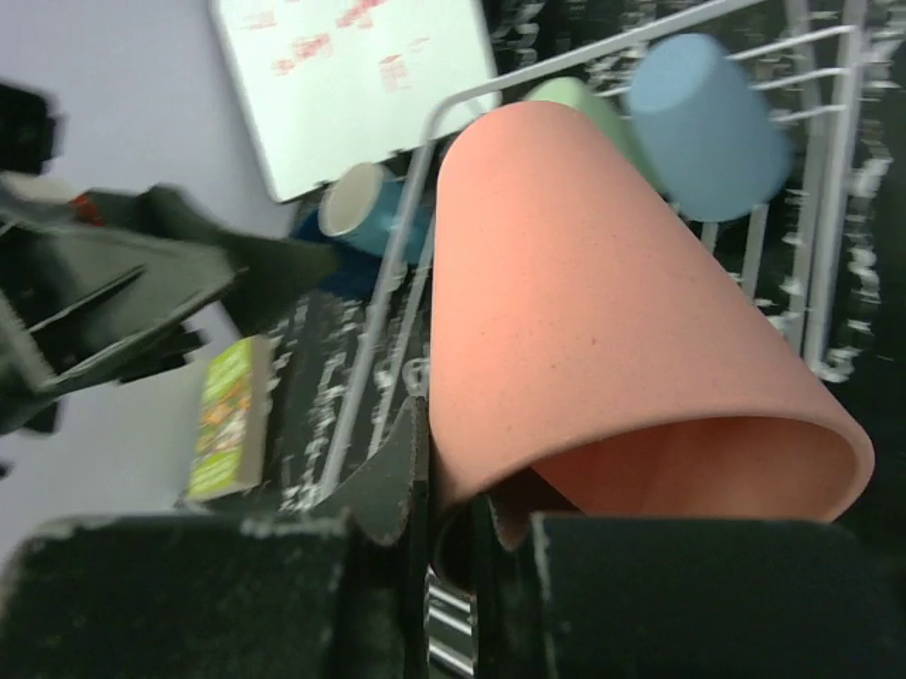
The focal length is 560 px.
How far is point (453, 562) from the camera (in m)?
0.10
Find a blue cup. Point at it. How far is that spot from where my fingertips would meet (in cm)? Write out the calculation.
Where the fingertips would meet: pixel (452, 418), depth ≈ 14.9 cm
Blue cup: pixel (712, 142), depth ≈ 31.8 cm
Forward = object depth - fingertip depth = 31.8 - 14.9 = 16.9 cm
Right of the fingertips ≈ 14.9 cm
Down from the fingertips ≈ -13.7 cm
Straight-line distance = sqrt(forward^2 + right^2 + down^2) = sqrt(16.9^2 + 14.9^2 + (-13.7)^2) = 26.4 cm
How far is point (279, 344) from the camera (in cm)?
74.7
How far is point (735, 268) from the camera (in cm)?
38.5
